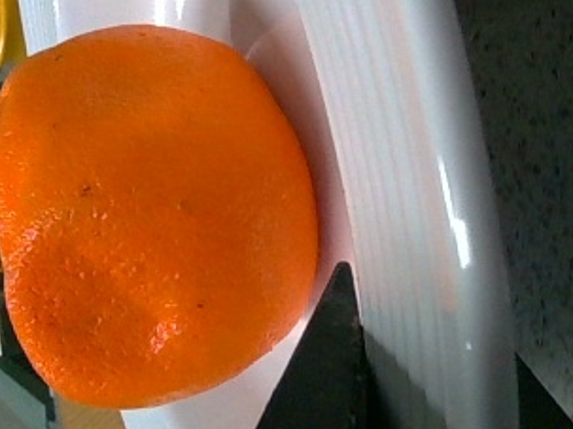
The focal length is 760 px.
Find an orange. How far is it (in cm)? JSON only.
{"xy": [152, 197], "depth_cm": 12.6}
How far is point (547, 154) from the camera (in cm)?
18.8
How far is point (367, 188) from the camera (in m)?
0.072
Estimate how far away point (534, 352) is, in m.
0.201
